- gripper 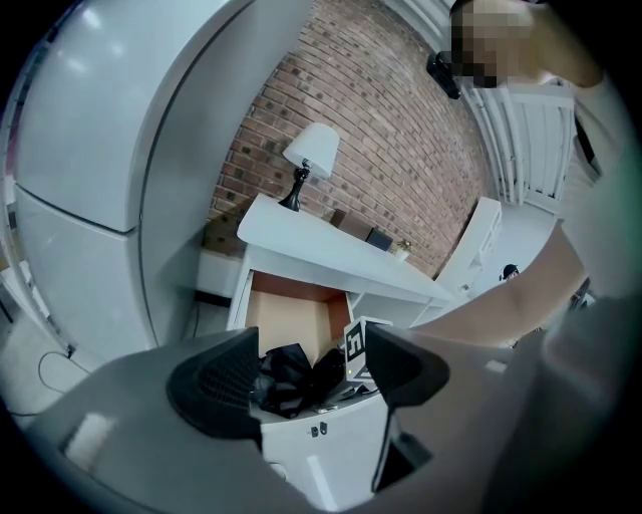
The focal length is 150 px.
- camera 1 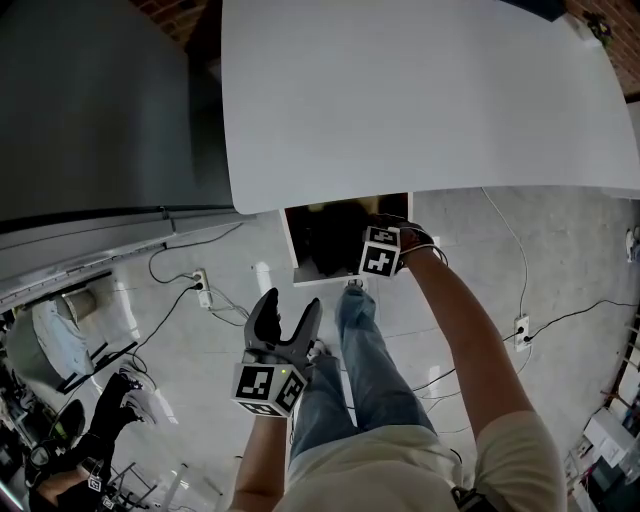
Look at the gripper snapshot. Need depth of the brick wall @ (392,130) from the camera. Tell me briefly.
Roughly 71.2 cm from the viewpoint.

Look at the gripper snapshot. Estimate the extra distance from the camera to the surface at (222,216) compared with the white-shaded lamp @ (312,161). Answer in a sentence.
It's 18.8 cm farther away.

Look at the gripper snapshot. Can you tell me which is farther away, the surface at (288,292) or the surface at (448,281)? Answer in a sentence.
I think the surface at (448,281).

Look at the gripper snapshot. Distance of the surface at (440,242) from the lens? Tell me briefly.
Maybe 139.0 cm.

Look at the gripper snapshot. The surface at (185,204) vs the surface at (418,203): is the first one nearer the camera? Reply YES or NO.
YES

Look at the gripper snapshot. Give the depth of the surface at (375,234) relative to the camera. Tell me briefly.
86.3 cm.

